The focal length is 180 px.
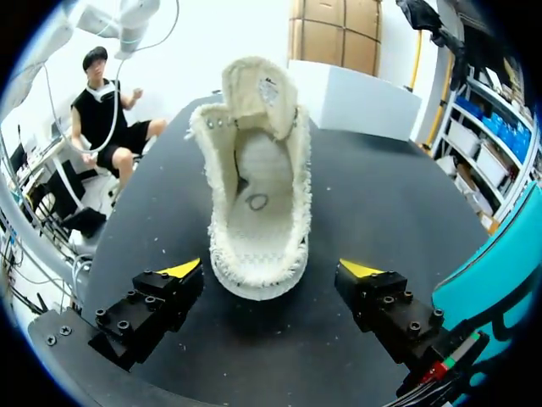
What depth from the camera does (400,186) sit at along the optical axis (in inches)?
9.10

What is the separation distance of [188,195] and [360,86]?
0.370 meters

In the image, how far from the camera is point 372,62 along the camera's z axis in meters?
1.019

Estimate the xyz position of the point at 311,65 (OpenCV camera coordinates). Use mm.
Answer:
(96, -323, 334)

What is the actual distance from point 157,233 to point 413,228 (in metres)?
0.298

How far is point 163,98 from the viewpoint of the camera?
47.60 inches

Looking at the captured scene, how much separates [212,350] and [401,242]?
20.9cm

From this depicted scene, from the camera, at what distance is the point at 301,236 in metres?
0.110

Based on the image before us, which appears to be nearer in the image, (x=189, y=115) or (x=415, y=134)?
(x=189, y=115)

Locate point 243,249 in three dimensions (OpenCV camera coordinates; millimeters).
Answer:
(-22, 39, 141)

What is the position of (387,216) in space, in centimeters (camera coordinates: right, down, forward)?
(14.2, 1.9, 18.6)

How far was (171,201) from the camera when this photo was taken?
190mm

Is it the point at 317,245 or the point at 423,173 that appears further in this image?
the point at 423,173

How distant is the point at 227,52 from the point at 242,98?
1412 millimetres

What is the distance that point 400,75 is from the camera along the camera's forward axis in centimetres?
94.2

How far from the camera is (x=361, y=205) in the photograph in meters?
0.198

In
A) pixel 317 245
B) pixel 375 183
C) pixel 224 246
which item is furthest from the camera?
pixel 375 183

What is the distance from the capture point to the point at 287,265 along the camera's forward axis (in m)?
0.097

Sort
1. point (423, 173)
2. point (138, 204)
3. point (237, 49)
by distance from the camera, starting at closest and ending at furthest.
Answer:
point (138, 204) → point (423, 173) → point (237, 49)

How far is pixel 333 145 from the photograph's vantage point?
0.302m

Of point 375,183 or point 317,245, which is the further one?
point 375,183

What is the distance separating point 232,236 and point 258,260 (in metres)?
0.032

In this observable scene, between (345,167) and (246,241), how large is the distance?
7.42 inches
